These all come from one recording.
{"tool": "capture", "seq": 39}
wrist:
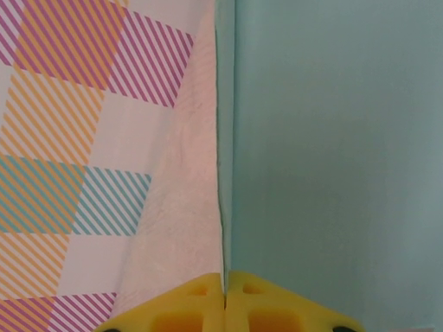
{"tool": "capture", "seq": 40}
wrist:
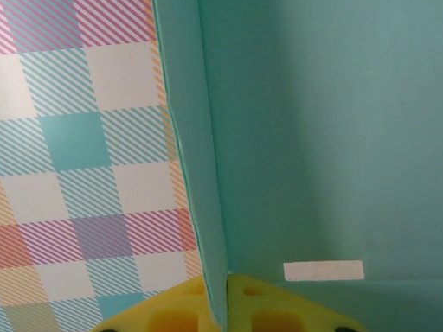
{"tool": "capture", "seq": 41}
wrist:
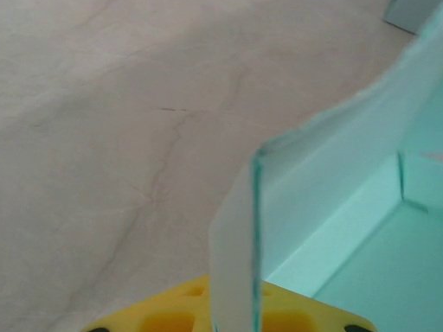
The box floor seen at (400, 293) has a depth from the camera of 7.7 in.
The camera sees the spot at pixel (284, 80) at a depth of 10.2 in.
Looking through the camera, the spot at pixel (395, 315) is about 7.5 in away.
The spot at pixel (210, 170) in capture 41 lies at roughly 8.9 in from the camera.
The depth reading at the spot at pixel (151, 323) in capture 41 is 2.8 in.
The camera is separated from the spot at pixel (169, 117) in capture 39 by 16.2 in.
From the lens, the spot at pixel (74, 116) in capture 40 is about 19.1 in away.
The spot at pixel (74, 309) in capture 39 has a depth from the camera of 17.3 in.
